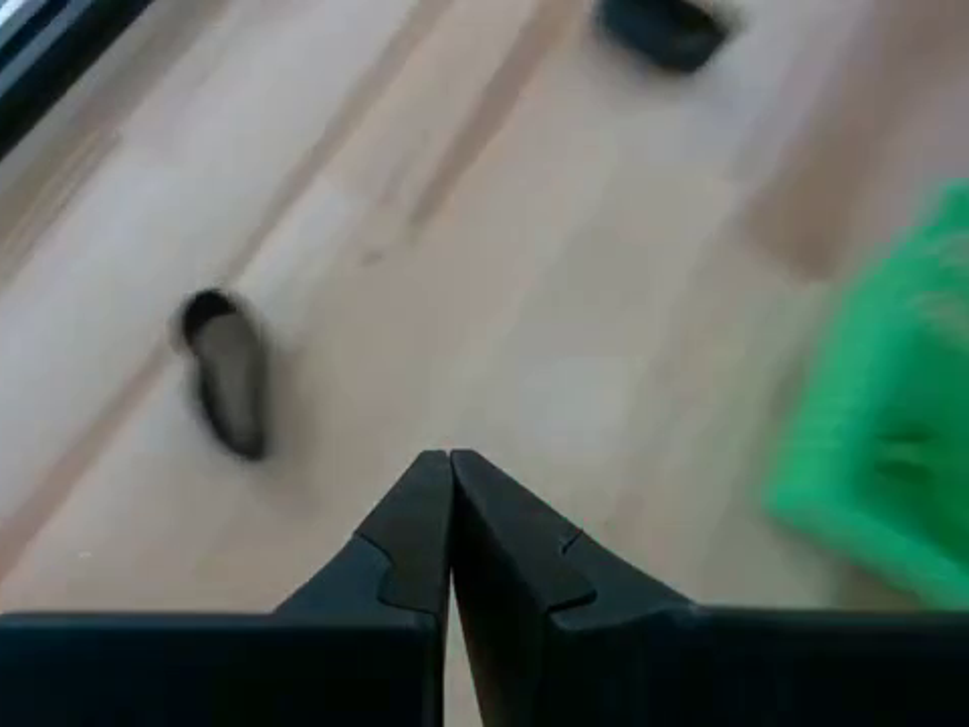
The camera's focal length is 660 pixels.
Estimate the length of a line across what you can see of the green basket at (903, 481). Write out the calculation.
Real size ~ 9.9 cm
Edge pixels: (901, 243), (901, 584)
Size in pixels = 584 - 243 = 341 px
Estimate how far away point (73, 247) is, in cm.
22.7
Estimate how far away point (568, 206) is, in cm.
24.5
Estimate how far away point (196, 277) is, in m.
0.227
